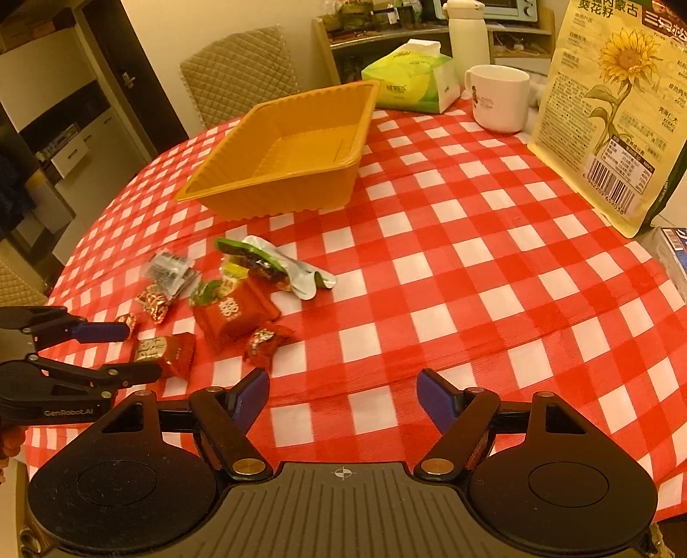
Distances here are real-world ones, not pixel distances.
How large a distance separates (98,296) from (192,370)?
0.256 metres

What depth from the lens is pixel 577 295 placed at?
0.204 m

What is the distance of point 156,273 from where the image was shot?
0.319 meters

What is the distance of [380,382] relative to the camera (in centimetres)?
20.9

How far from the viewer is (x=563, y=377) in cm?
17.6

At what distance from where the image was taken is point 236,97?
104.3 cm

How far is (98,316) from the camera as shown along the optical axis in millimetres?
341

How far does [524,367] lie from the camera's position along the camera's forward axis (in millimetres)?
188

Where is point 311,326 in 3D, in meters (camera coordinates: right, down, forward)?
(-0.026, 0.024, 0.252)

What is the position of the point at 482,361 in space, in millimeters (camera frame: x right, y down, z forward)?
(93, 43, 199)

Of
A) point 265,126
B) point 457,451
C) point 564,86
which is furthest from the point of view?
point 265,126

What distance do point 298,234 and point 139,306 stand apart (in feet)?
0.690

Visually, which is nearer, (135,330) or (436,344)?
(436,344)

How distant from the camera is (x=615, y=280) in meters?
0.198

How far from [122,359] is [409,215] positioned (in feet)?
1.116

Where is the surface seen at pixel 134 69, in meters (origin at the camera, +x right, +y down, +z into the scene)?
(-2.006, -2.176, 1.972)

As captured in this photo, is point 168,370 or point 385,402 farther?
point 168,370

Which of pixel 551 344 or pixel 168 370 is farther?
pixel 168 370

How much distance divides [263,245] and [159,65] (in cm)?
144.9

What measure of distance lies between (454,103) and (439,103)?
0.197ft

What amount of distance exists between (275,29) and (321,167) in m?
1.103

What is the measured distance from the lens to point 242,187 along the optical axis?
0.938 feet

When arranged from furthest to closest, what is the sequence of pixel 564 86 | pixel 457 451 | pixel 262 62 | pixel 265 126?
pixel 262 62 > pixel 265 126 > pixel 564 86 > pixel 457 451
